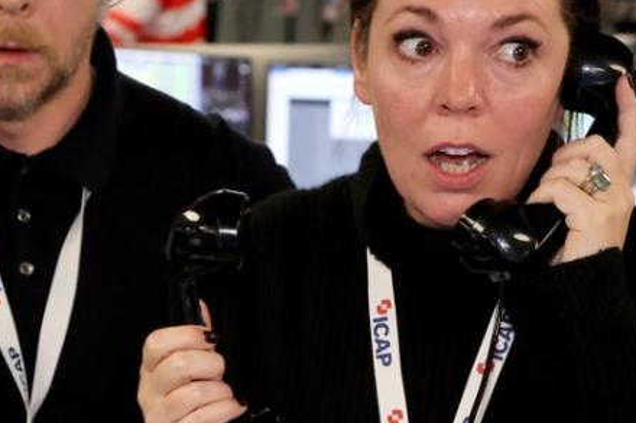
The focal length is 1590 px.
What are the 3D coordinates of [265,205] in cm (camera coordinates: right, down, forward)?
(-6, -1, 178)

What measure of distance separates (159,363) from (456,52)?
43cm

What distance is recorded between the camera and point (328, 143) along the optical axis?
4.08 metres

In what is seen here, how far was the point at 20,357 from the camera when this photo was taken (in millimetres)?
1757

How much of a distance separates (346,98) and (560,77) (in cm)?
245

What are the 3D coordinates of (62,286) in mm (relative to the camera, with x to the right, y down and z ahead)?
(-292, 86, 1810)

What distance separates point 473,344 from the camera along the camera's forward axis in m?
1.60

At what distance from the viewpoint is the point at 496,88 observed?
1.58 metres

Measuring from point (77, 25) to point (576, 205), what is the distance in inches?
26.3

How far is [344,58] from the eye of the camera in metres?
4.17

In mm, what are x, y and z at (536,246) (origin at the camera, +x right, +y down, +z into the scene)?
(192, 31, 1419)

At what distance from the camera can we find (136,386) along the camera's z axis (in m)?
1.84

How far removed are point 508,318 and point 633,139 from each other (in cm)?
21

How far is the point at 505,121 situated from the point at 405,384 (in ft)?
0.91

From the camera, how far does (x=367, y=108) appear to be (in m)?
1.75

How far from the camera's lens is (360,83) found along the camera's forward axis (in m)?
1.69

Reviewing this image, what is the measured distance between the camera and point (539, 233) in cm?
143

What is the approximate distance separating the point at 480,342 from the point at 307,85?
2.54 meters
